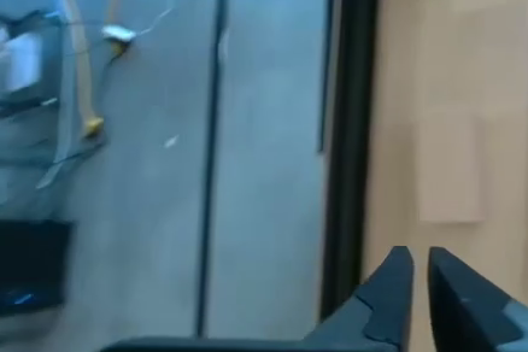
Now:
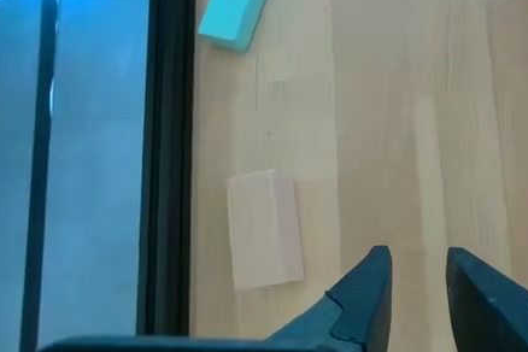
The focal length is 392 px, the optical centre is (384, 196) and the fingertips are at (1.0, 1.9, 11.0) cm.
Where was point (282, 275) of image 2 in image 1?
[467, 215]
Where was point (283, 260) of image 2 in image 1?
[467, 201]
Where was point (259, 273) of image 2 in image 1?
[444, 209]
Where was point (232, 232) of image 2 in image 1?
[420, 166]
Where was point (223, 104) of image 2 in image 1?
[407, 34]
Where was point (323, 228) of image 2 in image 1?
[508, 169]
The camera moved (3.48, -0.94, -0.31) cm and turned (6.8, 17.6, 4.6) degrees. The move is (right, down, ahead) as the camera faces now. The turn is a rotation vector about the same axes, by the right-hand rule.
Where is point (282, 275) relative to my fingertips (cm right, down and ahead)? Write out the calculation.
In image 1: (467, 215)
Lens distortion: small
Without the rotation = (467, 215) rotated by (-6.8, -17.6, -4.6) degrees = (349, 260)
Disparity in x = 349 - 282 = 67 px
Pixels from centre = 349 - 384 = -35 px
Depth = (focal length * move right - pixels from centre * move ahead) / disparity = (392 * 3.48 - (-35) * (-0.31)) / 67 = (1364.16 - 10.85) / 67 = 1353.31 / 67 = 20.2 cm
Right of the camera = (x - centre x) * depth / focal length = (282 - 384) * 20.2 / 392 = -5.3 cm
Down from the camera = (y - centre y) * depth / focal length = (275 - 196) * 20.2 / 392 = 4.1 cm
Offset = (right, down, depth) - fingertips = (-5.3, 4.1, 20.2) - (1.0, 1.9, 11.0) = (-6.3, 2.2, 9.2) cm
Is that point where the fingertips would close? no
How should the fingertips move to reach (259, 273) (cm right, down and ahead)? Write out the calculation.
In image 1: (444, 209)
Lens distortion: small
Without the rotation = (444, 209) rotated by (-6.8, -17.6, -4.6) degrees = (325, 256)
Disparity in x = 325 - 259 = 66 px
Pixels from centre = 325 - 384 = -59 px
Depth = (focal length * move right - pixels from centre * move ahead) / disparity = (392 * 3.48 - (-59) * (-0.31)) / 66 = (1364.16 - 18.29) / 66 = 1345.87 / 66 = 20.4 cm
Right of the camera = (x - centre x) * depth / focal length = (259 - 384) * 20.4 / 392 = -6.5 cm
Down from the camera = (y - centre y) * depth / focal length = (273 - 196) * 20.4 / 392 = 4.0 cm
Offset = (right, down, depth) - fingertips = (-6.5, 4.0, 20.4) - (1.0, 1.9, 11.0) = (-7.5, 2.1, 9.4) cm
Is that point where the fingertips would close? no
